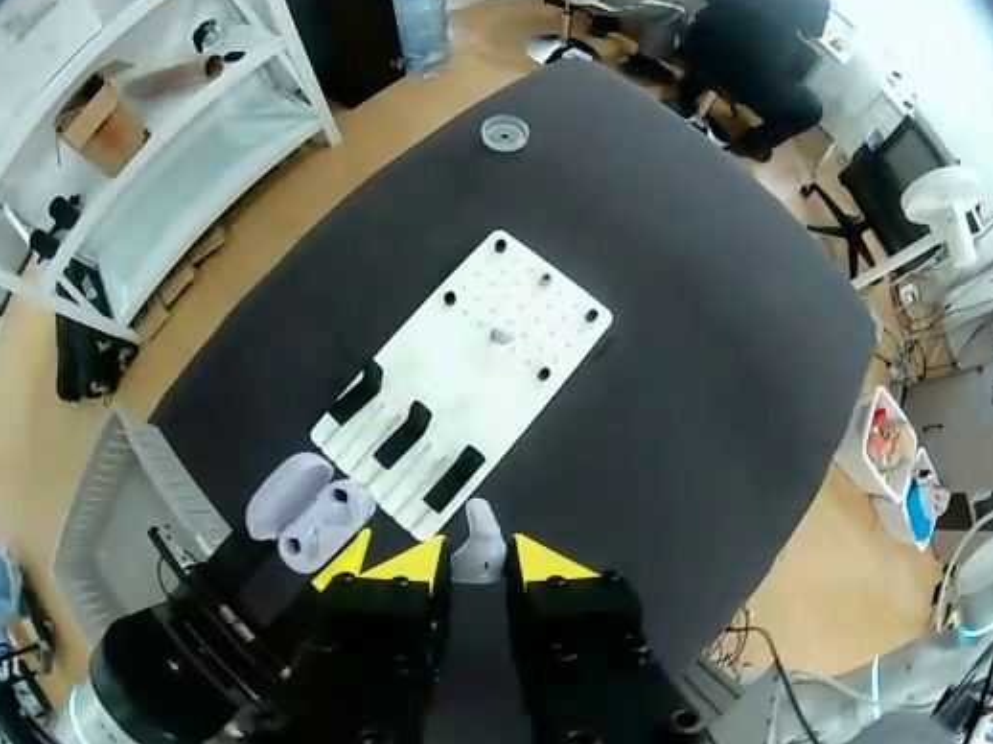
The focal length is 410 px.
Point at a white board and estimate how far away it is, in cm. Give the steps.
Pixel: (501, 336)
Edges: (402, 328), (522, 433)
Span in the image = sqrt((522 - 402)^2 + (433 - 328)^2) = 159 px
Physical span: about 15.7 cm
Distance from the camera = focal length * physical span / span in the image = 410 * 15.7 / 159 = 40.5 cm
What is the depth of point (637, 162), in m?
0.447
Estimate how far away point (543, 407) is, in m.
0.388
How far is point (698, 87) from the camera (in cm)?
120.4
